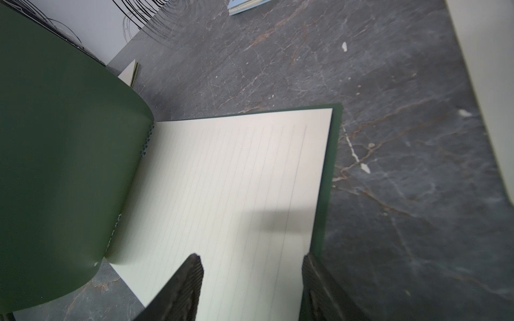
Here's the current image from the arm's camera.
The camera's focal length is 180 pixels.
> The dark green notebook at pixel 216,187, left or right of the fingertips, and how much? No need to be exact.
Estimate: 33 mm left.
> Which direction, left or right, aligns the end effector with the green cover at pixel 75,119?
That's left.
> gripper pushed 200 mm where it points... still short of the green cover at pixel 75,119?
No.
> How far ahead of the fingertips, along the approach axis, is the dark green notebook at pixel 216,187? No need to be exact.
Looks like 72 mm.
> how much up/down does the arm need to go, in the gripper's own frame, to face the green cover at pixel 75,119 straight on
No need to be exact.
About 45 mm up.
